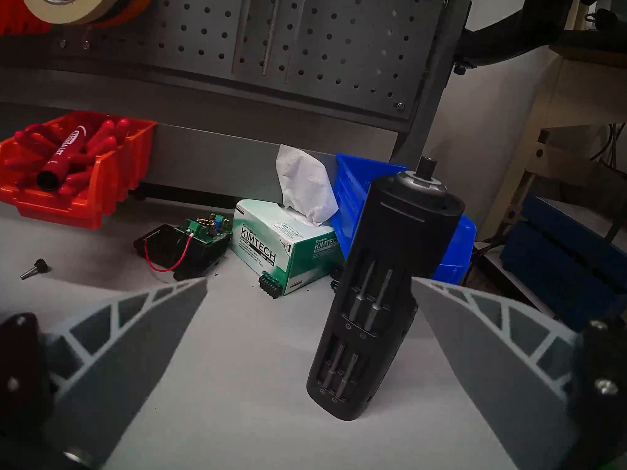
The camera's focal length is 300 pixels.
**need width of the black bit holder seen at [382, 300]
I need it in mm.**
54 millimeters

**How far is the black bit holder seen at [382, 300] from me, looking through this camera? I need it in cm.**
19.1 centimeters

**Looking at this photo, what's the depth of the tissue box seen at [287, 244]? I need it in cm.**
34.0 centimeters

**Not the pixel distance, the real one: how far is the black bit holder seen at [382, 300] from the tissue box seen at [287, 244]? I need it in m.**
0.166 meters

